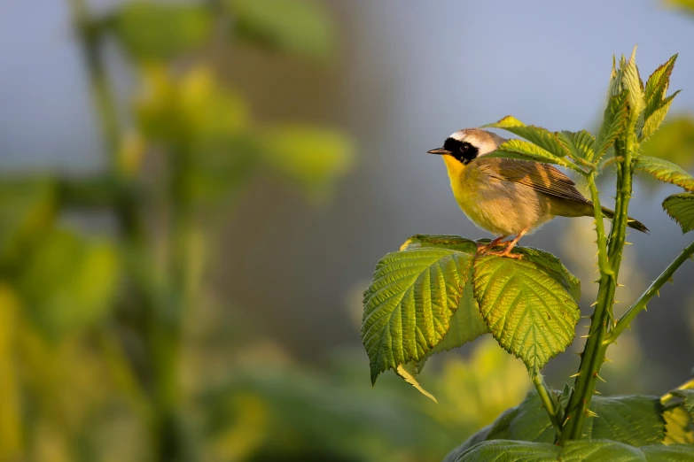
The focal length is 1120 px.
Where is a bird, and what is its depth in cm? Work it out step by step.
Pixel: (509, 190)
Edges: (427, 151), (647, 233)
Apparent size = √((647 − 427)² + (233 − 151)²) = 235 px
Physical size ≈ 11.5 cm
Depth = focal length × physical size / apparent size = 1120 × 11.5 / 235 = 54.8 cm
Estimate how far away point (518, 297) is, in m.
0.36
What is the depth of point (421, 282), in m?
0.37
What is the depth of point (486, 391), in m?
0.76
